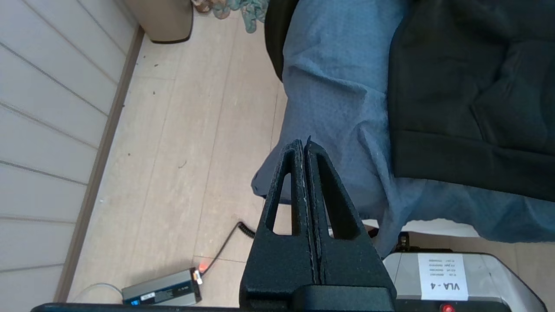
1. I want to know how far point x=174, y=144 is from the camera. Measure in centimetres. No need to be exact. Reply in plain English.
Looks like 74 centimetres.
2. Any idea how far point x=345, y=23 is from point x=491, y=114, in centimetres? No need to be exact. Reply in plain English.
About 22 centimetres.
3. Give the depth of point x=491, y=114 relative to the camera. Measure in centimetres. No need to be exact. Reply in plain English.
Close to 34 centimetres.
